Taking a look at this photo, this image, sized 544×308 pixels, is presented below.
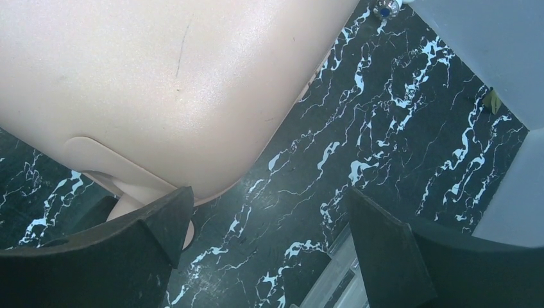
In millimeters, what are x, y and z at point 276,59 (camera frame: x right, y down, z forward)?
(3, -59, 167)

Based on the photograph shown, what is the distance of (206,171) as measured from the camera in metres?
0.159

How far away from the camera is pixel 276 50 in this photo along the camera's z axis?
0.166 meters

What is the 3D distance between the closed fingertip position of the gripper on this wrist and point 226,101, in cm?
5.5

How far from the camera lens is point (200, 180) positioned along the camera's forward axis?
0.524 feet

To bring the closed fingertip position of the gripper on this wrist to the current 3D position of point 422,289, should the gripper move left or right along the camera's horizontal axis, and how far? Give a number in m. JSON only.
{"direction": "right", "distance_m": 0.042}

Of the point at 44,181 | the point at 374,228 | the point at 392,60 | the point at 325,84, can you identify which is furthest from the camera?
the point at 392,60

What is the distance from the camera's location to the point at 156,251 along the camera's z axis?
0.103 m

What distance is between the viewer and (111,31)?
0.137 m

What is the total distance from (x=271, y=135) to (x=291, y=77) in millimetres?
41

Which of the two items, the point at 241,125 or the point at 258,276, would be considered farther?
the point at 258,276

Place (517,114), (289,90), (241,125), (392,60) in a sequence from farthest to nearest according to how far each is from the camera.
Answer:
(517,114), (392,60), (289,90), (241,125)

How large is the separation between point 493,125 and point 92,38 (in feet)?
1.989

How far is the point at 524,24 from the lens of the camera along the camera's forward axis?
40.1cm

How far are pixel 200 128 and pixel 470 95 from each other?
0.525 metres

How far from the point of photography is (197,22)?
0.148m

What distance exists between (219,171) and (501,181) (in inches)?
21.57

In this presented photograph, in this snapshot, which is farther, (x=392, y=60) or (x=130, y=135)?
(x=392, y=60)

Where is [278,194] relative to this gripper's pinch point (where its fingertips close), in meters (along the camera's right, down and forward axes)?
(0.010, 0.034, 0.240)

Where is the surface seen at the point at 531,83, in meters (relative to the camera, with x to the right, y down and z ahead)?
(0.429, -0.121, 0.456)

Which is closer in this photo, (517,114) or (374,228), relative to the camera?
(374,228)

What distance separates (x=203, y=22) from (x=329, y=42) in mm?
95

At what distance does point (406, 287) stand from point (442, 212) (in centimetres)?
44.6

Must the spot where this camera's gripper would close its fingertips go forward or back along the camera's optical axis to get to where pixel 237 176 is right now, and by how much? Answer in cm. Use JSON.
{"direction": "forward", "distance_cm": 3.1}

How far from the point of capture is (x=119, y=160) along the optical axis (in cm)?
14.3

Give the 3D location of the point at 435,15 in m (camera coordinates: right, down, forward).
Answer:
(0.277, -0.240, 0.467)

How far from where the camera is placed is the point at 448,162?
1.527 feet
